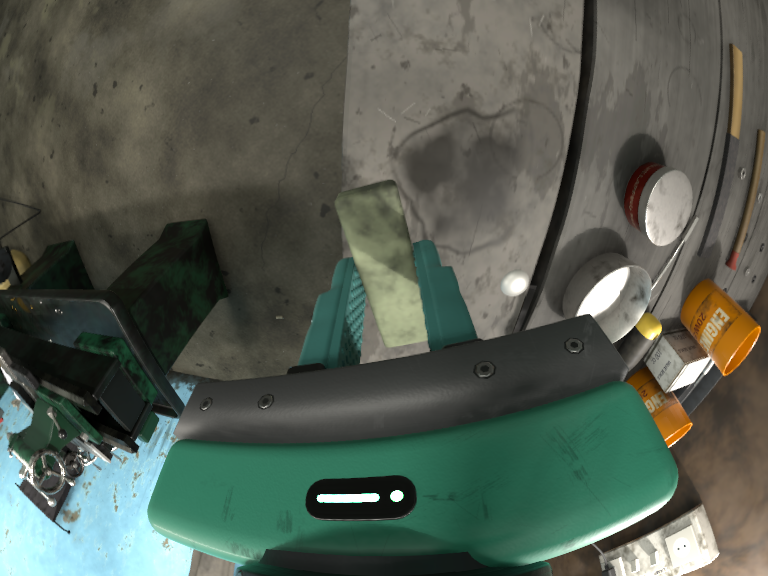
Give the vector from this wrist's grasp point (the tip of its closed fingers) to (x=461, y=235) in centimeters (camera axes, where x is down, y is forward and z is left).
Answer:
(-2.5, 4.9, -5.1)

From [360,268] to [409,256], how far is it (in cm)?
2.4

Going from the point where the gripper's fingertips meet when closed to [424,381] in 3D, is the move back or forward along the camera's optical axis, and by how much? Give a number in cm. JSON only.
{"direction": "back", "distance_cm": 9.3}

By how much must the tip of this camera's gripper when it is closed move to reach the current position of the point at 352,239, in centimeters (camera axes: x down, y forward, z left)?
(-1.0, -2.0, 1.6)

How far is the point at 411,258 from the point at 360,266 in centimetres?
2.4

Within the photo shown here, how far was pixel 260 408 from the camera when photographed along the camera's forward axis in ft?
0.207

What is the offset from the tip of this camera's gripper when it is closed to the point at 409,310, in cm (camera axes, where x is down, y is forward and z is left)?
(2.3, 0.1, -1.1)

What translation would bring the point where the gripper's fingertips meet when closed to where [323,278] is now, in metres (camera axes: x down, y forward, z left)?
(-0.026, 1.009, 0.239)

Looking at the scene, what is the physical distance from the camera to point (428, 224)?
0.197m

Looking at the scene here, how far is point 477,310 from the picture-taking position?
9.36 inches

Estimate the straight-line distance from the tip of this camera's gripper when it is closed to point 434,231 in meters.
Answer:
0.064

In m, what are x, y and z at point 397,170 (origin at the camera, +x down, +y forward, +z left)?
(-0.073, 0.178, -0.008)

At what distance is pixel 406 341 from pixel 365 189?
8.6 centimetres

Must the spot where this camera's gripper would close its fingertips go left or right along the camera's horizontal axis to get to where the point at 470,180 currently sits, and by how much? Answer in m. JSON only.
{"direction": "right", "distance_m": 0.053}

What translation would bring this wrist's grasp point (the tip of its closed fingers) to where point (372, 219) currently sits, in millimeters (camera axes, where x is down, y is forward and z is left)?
(-18, -26, 7)

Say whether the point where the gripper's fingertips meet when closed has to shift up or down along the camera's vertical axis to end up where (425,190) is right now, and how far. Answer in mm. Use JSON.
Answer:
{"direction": "up", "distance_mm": 51}

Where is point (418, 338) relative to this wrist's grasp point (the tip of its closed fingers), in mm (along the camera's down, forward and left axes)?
(39, 12, -17)

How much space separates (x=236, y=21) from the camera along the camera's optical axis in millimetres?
616

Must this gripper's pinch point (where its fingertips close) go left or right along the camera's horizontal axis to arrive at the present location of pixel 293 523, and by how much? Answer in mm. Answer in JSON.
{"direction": "left", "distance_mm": 18}

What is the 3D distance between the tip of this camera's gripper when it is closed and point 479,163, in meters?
0.092
